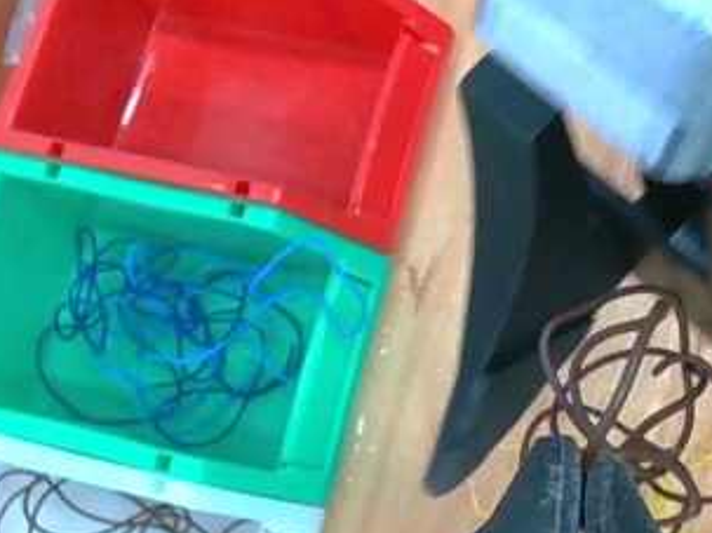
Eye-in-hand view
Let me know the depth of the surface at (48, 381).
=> 21.8 inches
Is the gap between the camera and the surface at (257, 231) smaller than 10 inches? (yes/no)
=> No
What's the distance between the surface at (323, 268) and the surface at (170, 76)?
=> 5.8 inches
